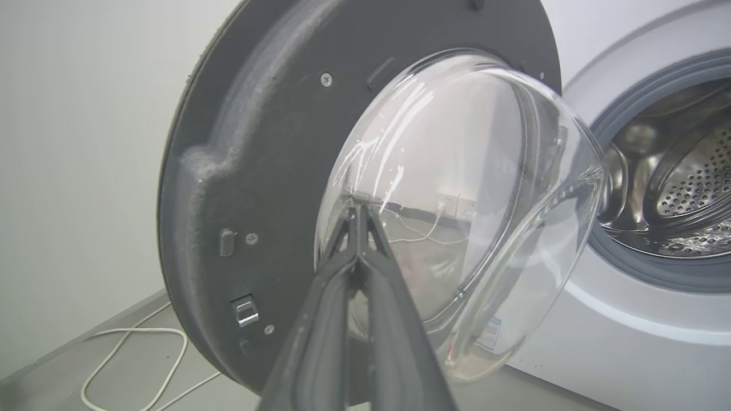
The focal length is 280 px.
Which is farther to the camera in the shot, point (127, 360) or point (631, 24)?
point (127, 360)

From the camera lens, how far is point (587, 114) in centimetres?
40.4

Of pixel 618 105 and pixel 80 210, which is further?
pixel 80 210

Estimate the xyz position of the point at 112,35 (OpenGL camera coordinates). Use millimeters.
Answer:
(-476, 308, -507)

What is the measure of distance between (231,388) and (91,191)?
20.10 inches

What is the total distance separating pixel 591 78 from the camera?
0.387 metres

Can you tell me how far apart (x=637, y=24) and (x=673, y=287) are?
1.307 ft

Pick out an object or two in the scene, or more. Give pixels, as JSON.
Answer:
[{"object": "washing machine door", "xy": [246, 171]}]

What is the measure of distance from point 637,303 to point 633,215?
38.8 cm

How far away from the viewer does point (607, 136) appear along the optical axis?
0.396 meters

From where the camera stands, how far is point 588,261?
468 millimetres

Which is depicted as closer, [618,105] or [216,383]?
[618,105]

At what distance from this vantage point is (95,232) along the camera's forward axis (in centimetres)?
57.8

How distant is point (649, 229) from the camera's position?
0.675 m

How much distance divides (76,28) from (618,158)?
1.222 m

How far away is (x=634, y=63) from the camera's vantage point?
358 millimetres

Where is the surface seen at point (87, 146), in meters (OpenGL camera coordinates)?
(-0.547, 0.100, -0.534)

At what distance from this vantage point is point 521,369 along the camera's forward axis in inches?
23.62
